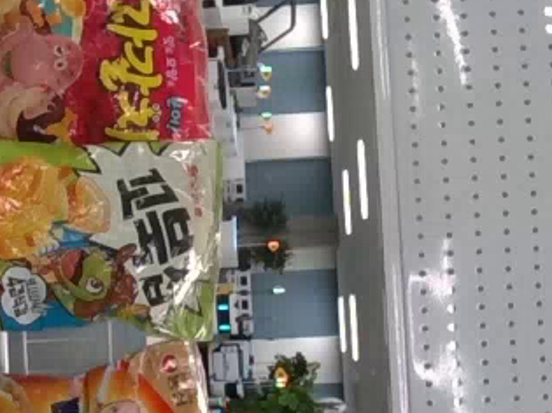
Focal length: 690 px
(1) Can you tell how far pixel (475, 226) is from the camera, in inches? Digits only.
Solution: 24.0
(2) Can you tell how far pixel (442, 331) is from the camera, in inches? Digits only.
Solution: 23.5
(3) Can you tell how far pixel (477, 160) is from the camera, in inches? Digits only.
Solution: 24.3
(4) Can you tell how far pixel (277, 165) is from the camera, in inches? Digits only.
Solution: 364.2
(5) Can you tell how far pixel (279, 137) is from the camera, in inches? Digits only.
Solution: 366.0
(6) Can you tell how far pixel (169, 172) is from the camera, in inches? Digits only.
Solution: 21.8
